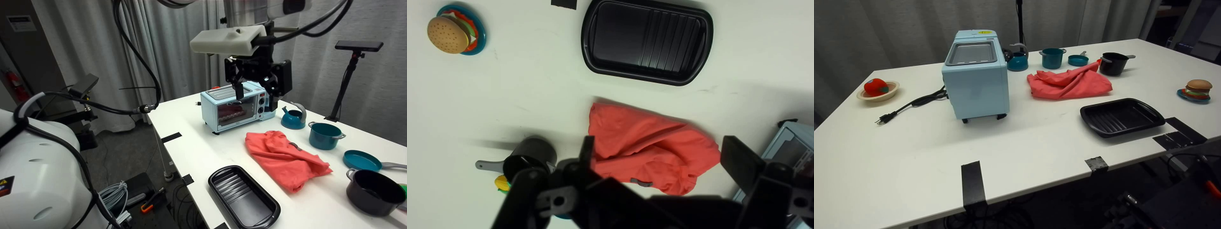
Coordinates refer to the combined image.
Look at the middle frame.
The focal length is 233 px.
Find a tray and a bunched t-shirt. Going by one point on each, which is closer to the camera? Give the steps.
Tray: at (644, 39), depth ≈ 47.5 cm
Bunched t-shirt: at (650, 143), depth ≈ 54.5 cm
Depths: 47.5 < 54.5
Closer: tray
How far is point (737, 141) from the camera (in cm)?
14.3
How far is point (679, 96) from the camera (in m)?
0.54
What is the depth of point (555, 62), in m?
0.51
